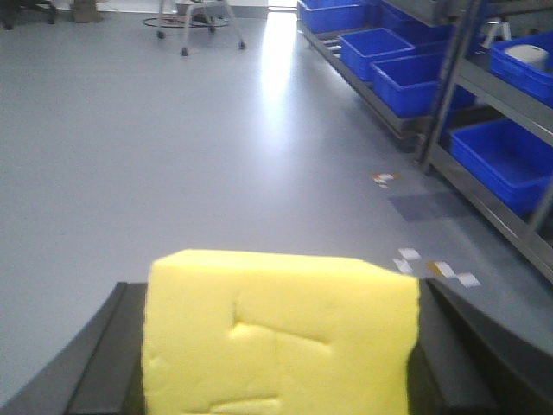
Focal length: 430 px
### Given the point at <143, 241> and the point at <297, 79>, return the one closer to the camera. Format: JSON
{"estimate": "point at <143, 241>"}

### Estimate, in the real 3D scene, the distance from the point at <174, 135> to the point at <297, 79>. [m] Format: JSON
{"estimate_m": 1.14}

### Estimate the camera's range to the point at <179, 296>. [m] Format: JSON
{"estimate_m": 0.08}

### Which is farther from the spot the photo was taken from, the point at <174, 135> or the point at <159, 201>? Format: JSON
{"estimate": "point at <174, 135>"}

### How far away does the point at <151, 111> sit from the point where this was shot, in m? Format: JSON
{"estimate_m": 2.44}

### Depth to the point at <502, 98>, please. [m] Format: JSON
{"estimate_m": 1.58}

